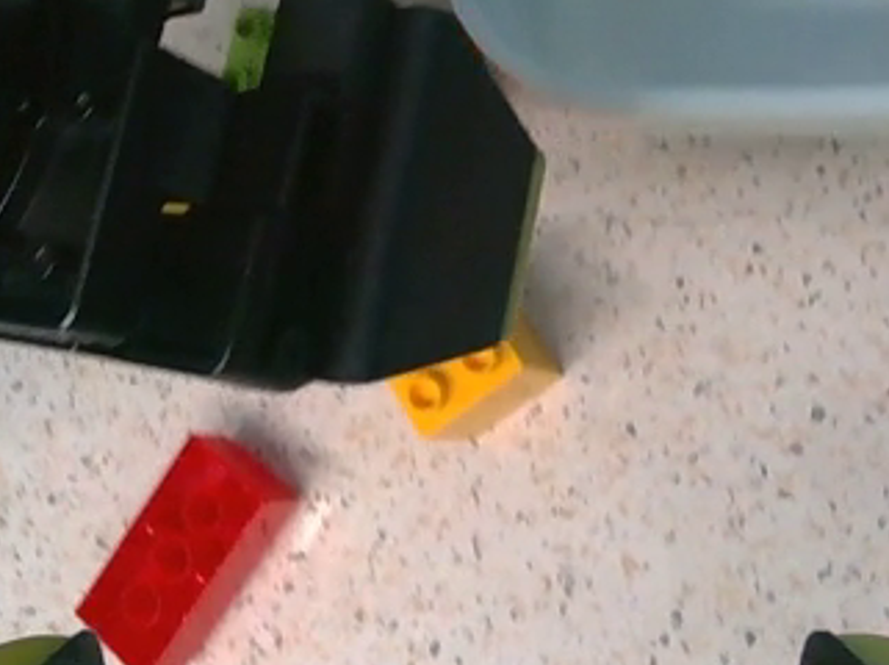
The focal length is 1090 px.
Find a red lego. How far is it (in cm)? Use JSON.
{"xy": [217, 511], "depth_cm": 29.9}
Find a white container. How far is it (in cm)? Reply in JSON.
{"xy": [807, 4], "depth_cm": 27.9}
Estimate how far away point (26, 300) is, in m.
0.15
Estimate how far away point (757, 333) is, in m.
0.28
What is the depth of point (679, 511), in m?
0.28
